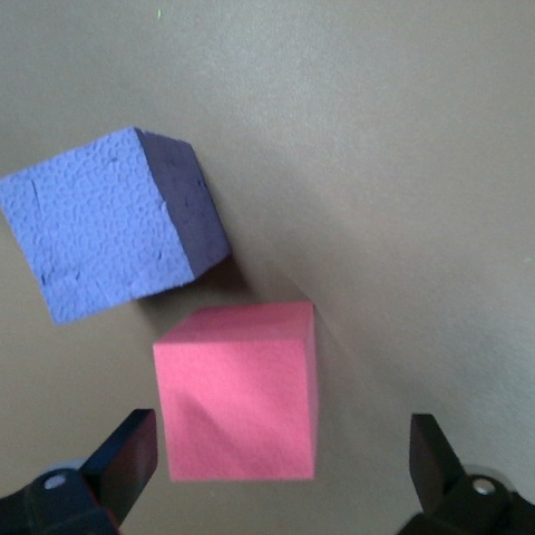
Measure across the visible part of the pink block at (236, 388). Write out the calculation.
True size ≈ 7.7 cm
Endpoints: (232, 306), (241, 478)
Size in the image = √((241 − 232)² + (478 − 306)²) = 172 px
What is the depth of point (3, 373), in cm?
23.8
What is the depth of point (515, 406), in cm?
22.1
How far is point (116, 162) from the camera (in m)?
0.15
